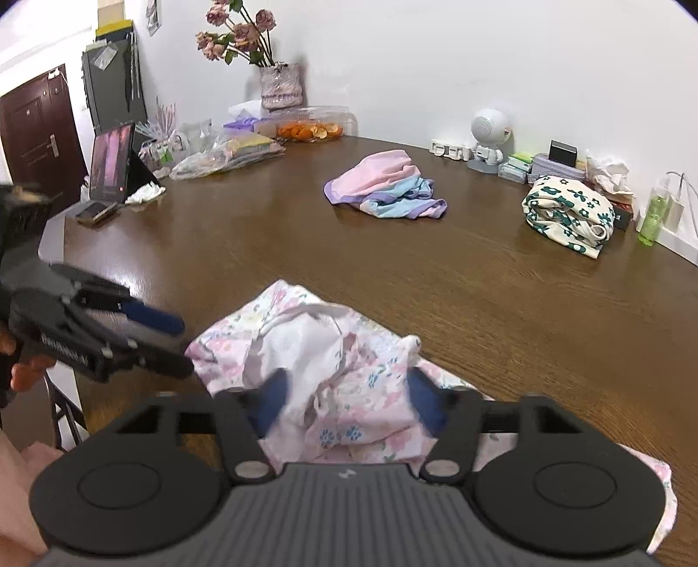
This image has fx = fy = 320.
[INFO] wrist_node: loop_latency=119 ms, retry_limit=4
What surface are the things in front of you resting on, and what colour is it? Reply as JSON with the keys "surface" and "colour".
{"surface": "table", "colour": "brown"}
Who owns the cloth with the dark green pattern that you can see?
I can't tell who owns that cloth from a photo.
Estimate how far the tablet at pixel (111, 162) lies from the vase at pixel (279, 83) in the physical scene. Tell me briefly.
About 21.4 inches apart.
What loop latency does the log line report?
The log line reports a loop latency of 119 ms.
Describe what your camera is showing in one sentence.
A black gripper is in front of a crumpled floral cloth on a brown table, with other folded cloths, a vase of flowers and assorted small items further back, and another black gripper on the left.
